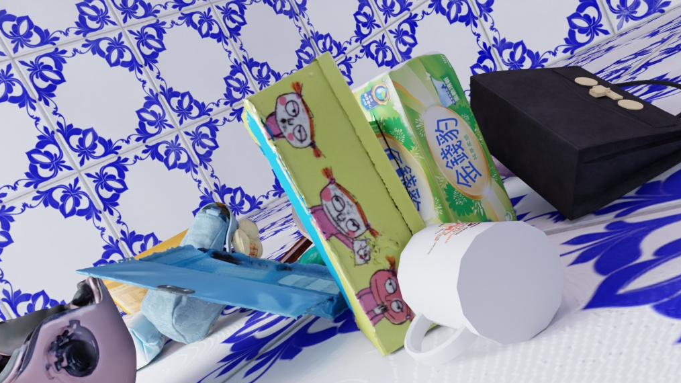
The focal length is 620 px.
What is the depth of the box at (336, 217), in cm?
50.0
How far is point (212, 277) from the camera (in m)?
0.590
